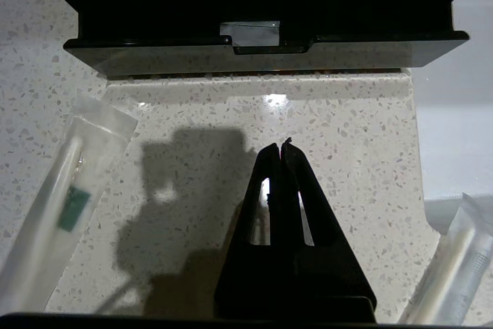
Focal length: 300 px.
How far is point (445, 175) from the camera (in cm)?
33.8
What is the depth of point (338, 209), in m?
0.205
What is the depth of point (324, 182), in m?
0.206
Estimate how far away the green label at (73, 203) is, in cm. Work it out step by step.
Real size: about 3.0 cm
Edges: (63, 229), (80, 189)
Size in pixels = sqrt((80 - 63)^2 + (229 - 189)^2) = 43 px
Distance from the camera = focal length * real size / size in pixels = 300 * 3.0 / 43 = 20.9 cm
